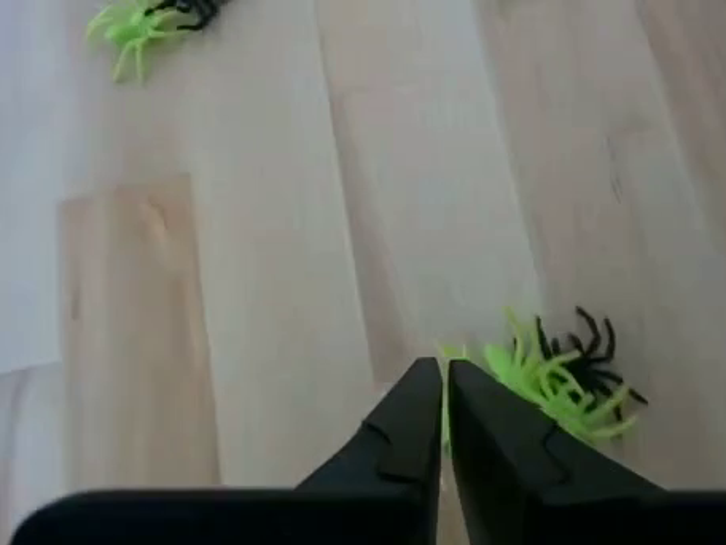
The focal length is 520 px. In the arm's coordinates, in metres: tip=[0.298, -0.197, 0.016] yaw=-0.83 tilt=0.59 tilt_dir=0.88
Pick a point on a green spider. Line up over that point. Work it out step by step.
Green spider: pixel (132, 24)
Where the gripper would land: (445, 386)
Error right in the image ≈ -0.096 m
Error up in the image ≈ 0.112 m
Image right, in the arm's axes = (cos(yaw), sin(yaw)) = (cos(-0.83), sin(-0.83)) = (0.675, -0.738)
Image up, in the arm's axes = (-sin(yaw), cos(yaw)) = (0.738, 0.675)
Move = error right × image right + error up × image up = -0.096 × (0.675, -0.738) + 0.112 × (0.738, 0.675) = (0.018, 0.146) m
Goal = tip + move = (0.298, -0.197) + (0.018, 0.146) = (0.316, -0.051) m
Length of the move = √(0.018² + 0.146²) = 0.147 m
Already lined up (within 0.02 m)? 0.147 ≥ 0.02, so no
